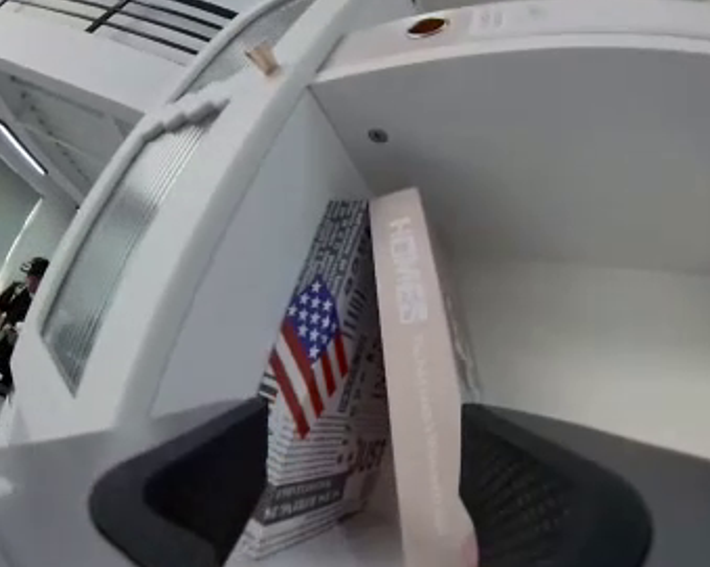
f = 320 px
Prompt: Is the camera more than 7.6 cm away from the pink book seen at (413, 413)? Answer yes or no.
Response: Yes.

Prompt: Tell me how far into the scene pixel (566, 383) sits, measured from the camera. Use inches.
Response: Roughly 10.4 in.

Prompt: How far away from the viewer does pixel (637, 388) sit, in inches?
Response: Roughly 9.1 in.

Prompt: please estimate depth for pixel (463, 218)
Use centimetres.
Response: Roughly 29.4 cm.

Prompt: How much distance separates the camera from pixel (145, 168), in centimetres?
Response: Roughly 27.0 cm.

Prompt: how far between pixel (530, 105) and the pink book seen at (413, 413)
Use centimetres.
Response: Roughly 18.8 cm.

